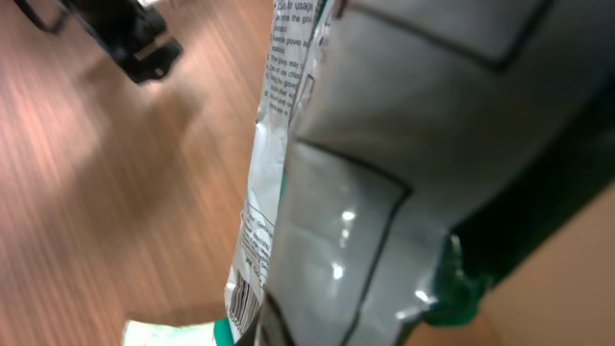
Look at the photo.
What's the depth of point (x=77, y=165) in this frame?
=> approx. 382 mm
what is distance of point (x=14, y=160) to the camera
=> approx. 359 mm
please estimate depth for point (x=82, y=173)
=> approx. 381 mm
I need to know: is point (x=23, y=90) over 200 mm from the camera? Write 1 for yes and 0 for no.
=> 1
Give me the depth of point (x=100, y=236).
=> approx. 372 mm
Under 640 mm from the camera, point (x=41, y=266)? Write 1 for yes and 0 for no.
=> 1
